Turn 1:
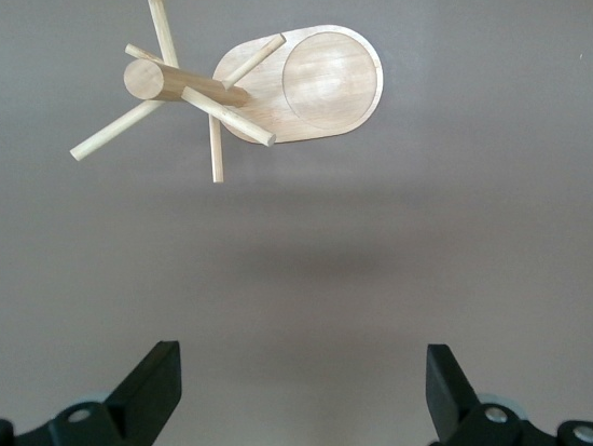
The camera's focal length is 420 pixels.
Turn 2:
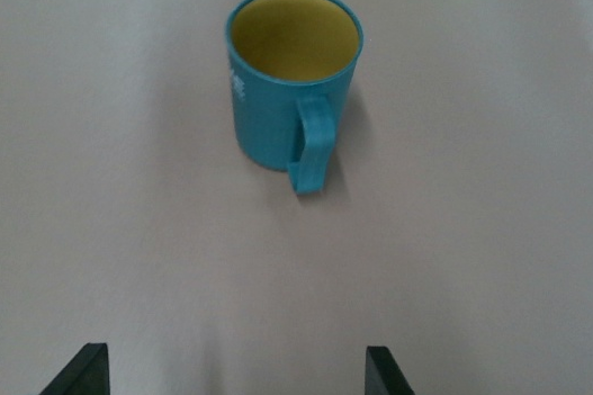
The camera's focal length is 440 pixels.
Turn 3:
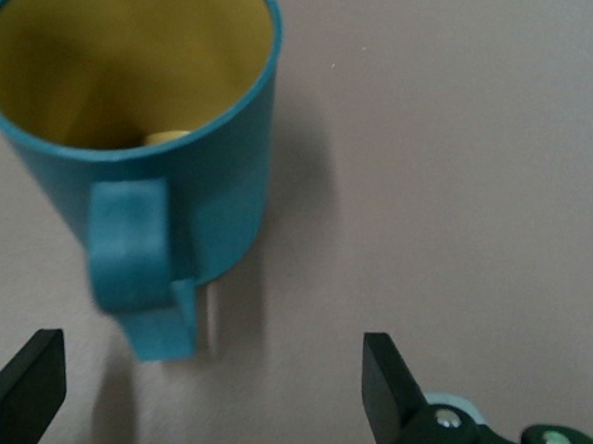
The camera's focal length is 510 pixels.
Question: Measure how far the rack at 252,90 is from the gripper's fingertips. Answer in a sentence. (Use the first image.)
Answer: I'd put it at 41.9 centimeters.

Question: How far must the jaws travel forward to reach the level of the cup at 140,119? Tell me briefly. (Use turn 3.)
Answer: 4.9 centimeters more.

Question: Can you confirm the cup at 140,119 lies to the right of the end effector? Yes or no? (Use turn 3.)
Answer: No.

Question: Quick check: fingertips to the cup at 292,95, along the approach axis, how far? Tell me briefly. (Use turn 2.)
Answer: About 8.8 centimeters, forward only.

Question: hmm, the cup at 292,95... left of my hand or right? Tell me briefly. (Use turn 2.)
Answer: My answer: right.

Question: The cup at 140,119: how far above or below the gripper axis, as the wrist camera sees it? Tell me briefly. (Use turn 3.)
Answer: Estimate: 7.0 centimeters up.

